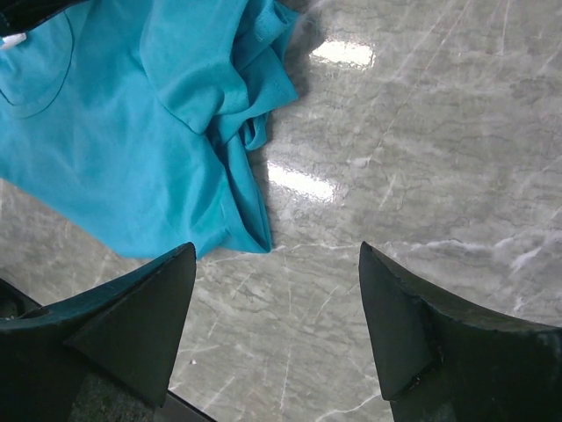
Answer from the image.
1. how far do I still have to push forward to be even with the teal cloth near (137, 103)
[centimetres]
15.7 centimeters
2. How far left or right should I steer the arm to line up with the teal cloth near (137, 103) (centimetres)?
left: 11.6 centimeters
